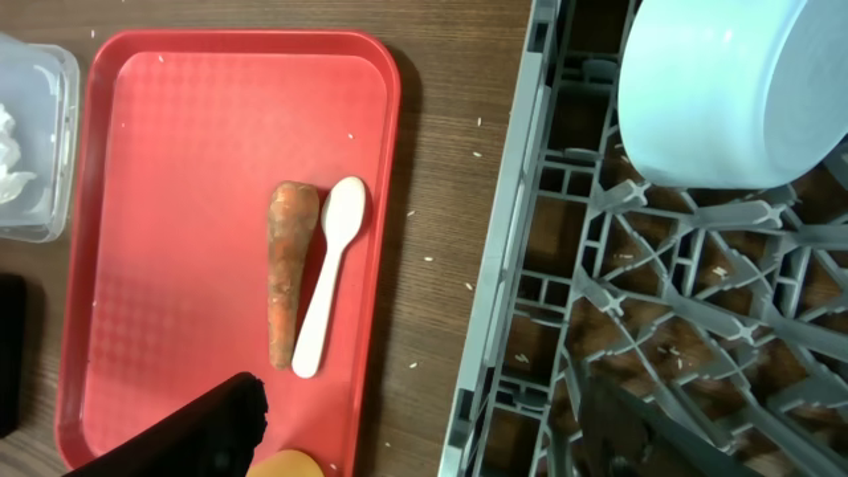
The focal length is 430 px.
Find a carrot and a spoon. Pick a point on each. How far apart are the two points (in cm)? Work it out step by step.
Carrot: pixel (293, 211), depth ≈ 30.4 cm
Spoon: pixel (342, 212), depth ≈ 32.3 cm
Gap across the image ≈ 3.1 cm
Depth gap = 32.3 - 30.4 = 1.9 cm
Straight-line distance = √(gap across the image² + depth gap²) = √(3.1² + 1.9²) = 3.6 cm
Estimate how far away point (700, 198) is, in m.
0.251
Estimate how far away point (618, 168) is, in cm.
27.2
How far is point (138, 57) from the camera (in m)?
0.382
